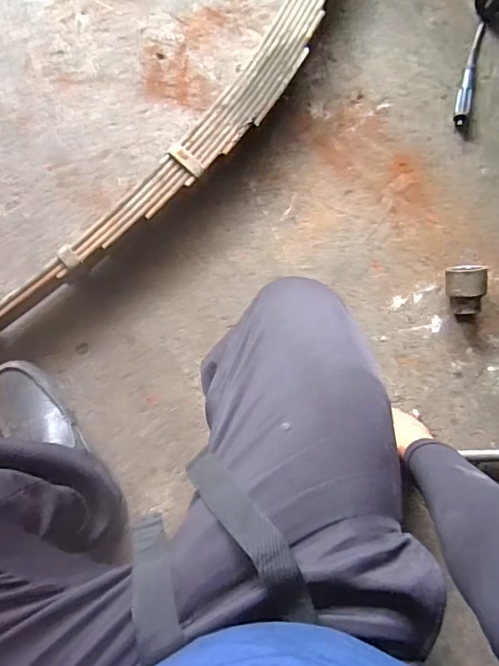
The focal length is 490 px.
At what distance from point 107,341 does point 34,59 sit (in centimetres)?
48.7

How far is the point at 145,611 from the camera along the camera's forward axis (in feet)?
1.231

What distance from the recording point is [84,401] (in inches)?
30.61

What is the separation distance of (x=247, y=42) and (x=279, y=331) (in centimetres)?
59.1

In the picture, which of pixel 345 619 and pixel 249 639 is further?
pixel 345 619

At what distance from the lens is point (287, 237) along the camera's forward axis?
823mm

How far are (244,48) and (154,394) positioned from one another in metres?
0.607

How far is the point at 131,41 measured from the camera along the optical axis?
2.750ft

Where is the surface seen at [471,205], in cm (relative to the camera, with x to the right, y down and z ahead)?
(39.5, -22.7, 86.6)

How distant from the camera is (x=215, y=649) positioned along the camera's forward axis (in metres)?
0.355

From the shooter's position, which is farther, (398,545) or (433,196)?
(433,196)

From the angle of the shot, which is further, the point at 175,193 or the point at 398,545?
the point at 175,193

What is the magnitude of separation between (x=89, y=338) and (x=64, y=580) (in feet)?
1.490

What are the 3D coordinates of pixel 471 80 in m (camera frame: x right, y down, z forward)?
(0.385, -0.437, 0.843)

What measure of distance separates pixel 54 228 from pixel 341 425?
581 millimetres

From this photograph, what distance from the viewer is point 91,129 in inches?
32.18

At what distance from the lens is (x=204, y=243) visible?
2.648 feet

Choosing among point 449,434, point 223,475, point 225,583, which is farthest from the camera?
point 449,434

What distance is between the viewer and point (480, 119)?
0.864 metres

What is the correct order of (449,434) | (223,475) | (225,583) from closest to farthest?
(225,583) < (223,475) < (449,434)

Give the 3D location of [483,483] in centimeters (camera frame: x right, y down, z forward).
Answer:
(23.1, 14.8, 48.0)

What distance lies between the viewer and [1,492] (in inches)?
18.45

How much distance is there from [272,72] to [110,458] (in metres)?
0.652
